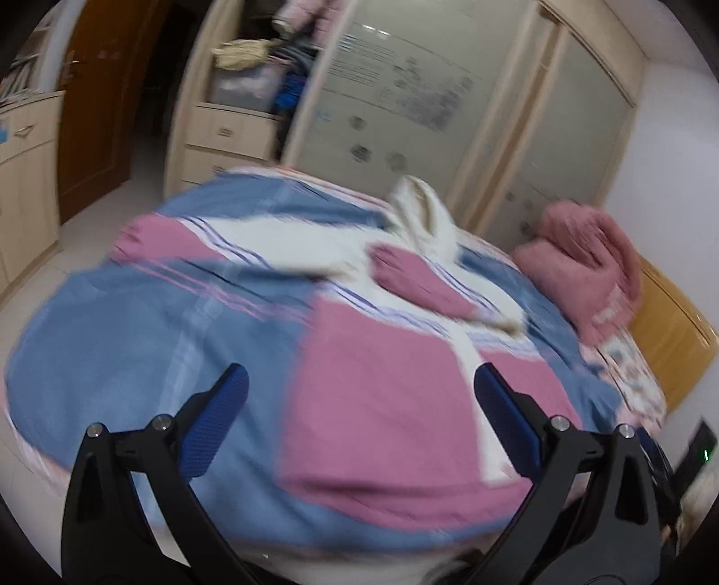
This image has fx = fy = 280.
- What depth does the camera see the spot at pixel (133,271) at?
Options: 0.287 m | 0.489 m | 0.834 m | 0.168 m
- 0.287 m
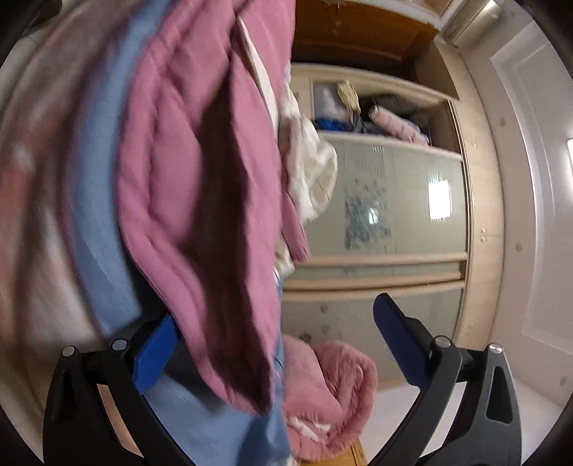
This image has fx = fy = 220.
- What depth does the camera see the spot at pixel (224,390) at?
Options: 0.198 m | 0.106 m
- 0.106 m
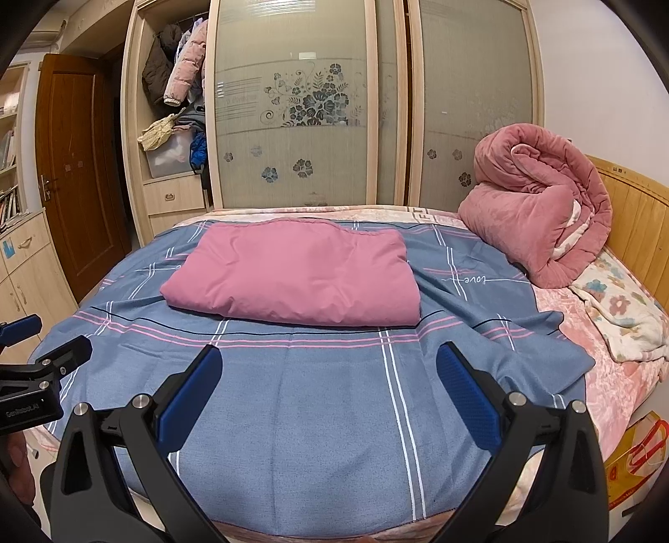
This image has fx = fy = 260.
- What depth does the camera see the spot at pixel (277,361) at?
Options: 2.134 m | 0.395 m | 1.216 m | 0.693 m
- 0.395 m
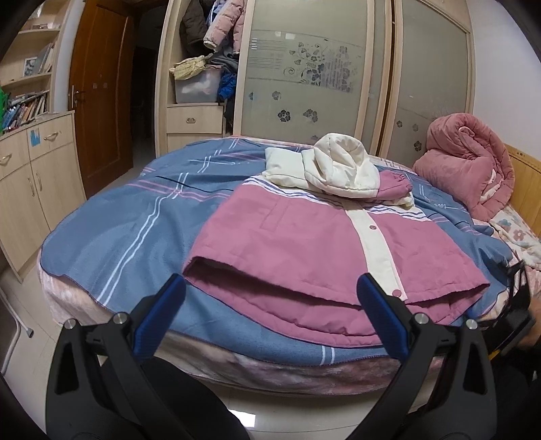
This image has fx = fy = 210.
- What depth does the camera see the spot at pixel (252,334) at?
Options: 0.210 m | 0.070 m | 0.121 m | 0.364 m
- 0.210 m
